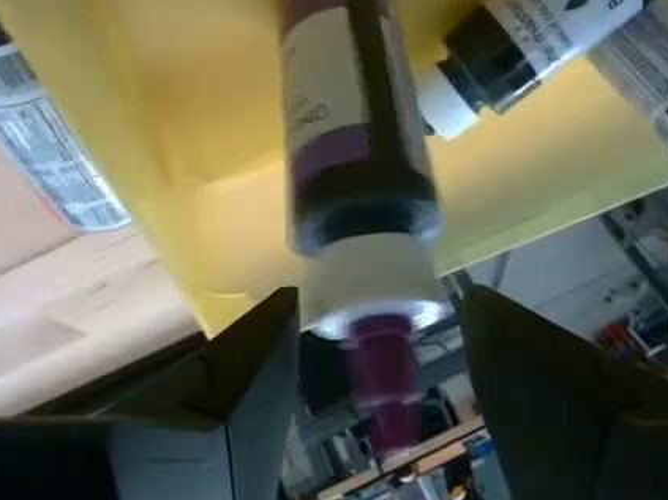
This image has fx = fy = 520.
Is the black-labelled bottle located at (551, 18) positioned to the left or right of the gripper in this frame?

right

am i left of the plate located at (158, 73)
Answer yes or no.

no

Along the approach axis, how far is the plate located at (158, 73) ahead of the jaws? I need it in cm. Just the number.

6

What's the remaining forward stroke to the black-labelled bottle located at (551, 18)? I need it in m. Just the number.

0.07

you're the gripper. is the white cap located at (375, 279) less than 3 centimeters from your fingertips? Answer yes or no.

yes

